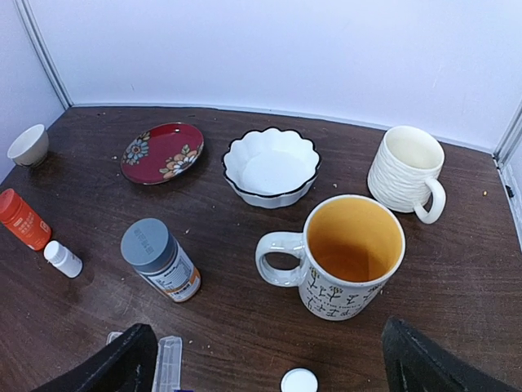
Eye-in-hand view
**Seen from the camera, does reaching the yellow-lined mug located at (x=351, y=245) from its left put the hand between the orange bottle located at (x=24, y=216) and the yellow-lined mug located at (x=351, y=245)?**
Yes

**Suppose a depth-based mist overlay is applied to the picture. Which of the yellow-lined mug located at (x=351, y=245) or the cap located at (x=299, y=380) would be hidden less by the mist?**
The cap

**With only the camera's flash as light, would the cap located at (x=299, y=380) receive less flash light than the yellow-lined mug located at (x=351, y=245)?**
No

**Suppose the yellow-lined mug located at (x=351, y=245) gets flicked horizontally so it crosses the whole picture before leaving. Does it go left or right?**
Left

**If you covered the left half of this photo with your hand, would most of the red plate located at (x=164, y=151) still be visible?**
No

